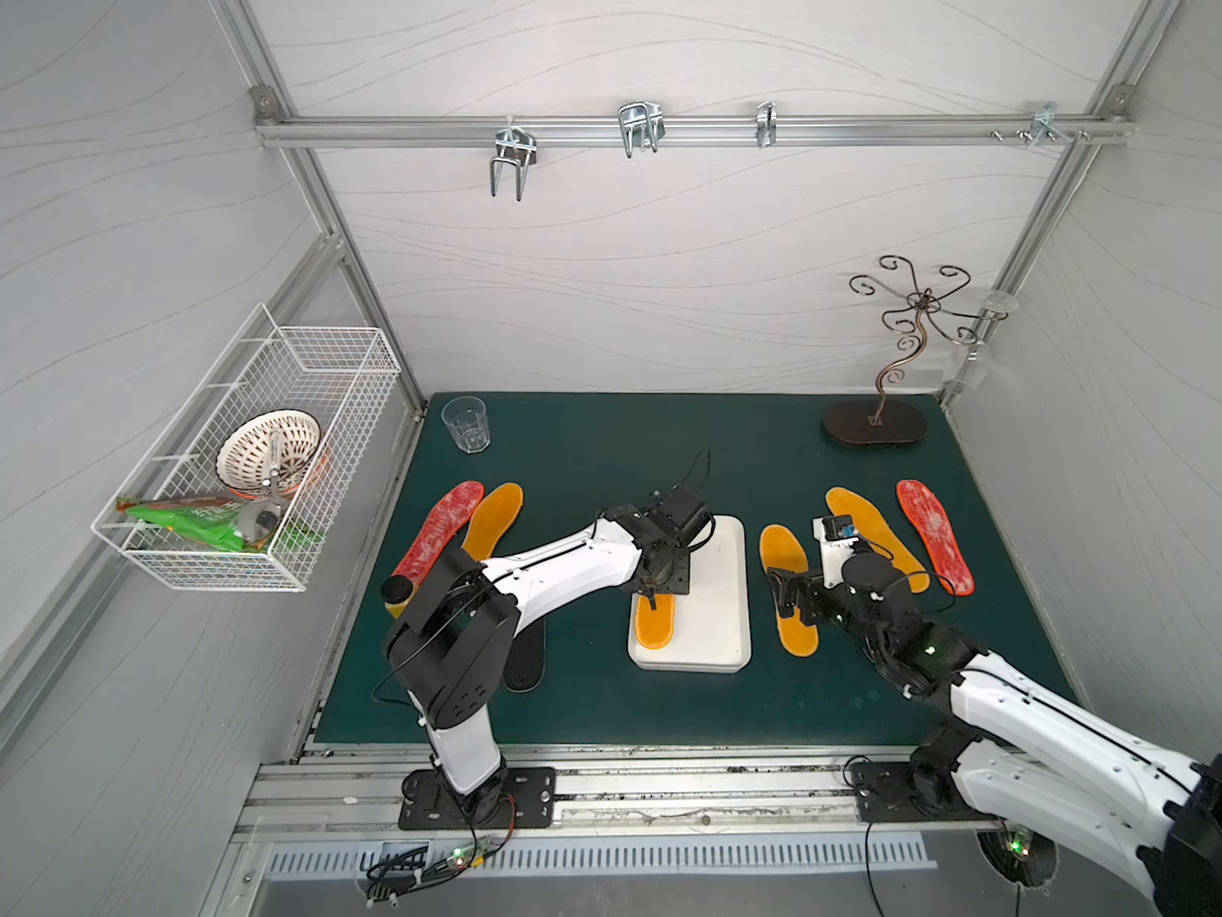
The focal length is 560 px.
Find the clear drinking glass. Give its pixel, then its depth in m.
(465, 416), 1.159 m
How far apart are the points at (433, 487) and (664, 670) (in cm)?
56.1
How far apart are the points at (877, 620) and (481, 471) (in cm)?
80.8
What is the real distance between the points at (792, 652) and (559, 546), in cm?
49.9
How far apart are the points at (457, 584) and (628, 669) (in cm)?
45.2
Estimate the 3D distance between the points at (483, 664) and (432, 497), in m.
0.677
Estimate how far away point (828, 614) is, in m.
0.734
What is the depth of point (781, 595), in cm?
75.3
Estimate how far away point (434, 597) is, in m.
0.486
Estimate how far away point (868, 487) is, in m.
1.088
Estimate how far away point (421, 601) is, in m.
0.491
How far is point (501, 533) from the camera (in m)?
1.011
